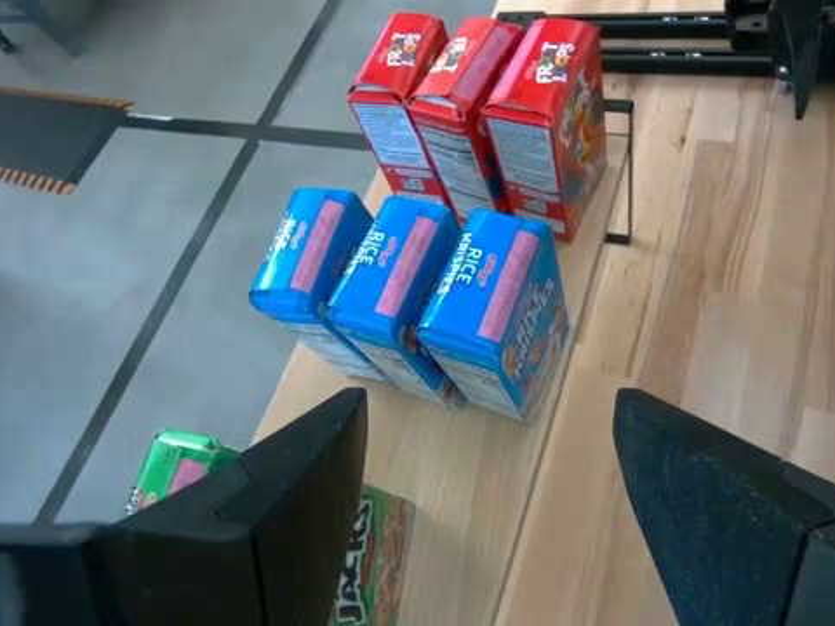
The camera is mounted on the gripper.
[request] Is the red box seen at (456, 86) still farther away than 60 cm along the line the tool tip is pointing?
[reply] No.
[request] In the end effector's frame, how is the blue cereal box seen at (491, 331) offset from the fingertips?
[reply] 0.9 cm right, 3.4 cm down and 13.3 cm forward.
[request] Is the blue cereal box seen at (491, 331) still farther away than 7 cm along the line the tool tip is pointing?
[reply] Yes.
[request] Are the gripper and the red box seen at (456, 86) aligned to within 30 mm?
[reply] No.
